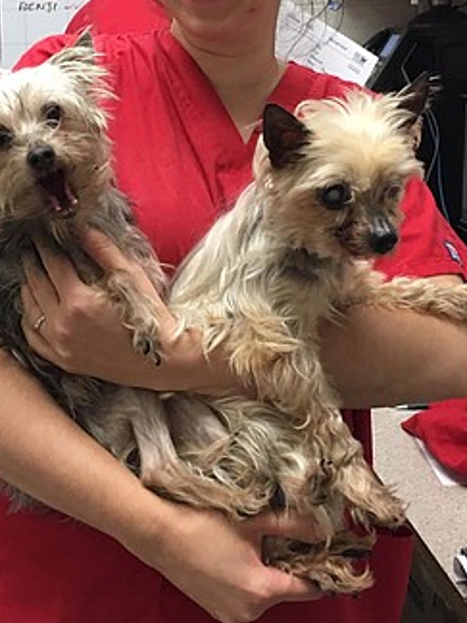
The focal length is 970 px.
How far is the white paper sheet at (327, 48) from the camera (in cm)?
262.7
